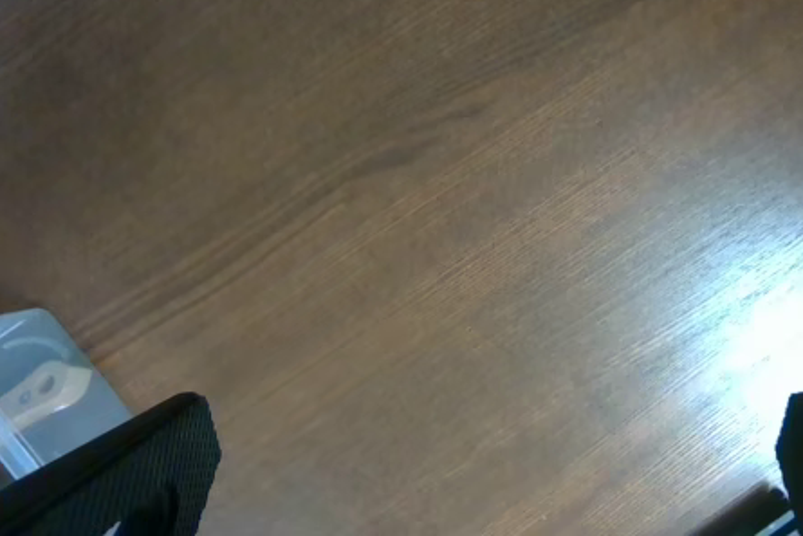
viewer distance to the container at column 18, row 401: 11.2 in.
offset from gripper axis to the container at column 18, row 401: Left by 9.1 in / down by 5.2 in.
